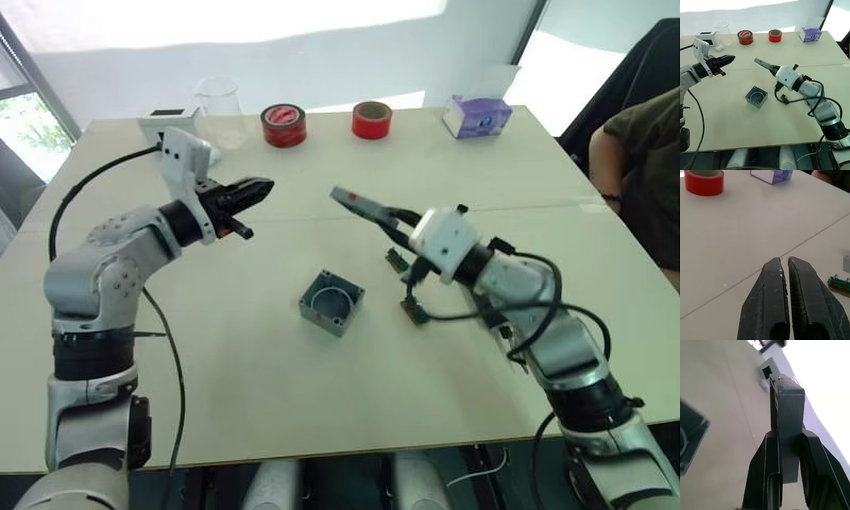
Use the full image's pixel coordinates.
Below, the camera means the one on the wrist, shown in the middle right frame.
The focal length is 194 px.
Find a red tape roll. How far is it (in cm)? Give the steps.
Pixel: (703, 179)
Opposite edges: (684, 180), (724, 180)
Size in the image = 724 - 684 = 40 px
Physical size: about 9.3 cm
Distance = focal length * physical size / size in the image = 194 * 9.3 / 40 = 45.1 cm
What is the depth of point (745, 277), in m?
0.292
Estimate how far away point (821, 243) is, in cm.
39.7
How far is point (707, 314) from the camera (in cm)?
23.8
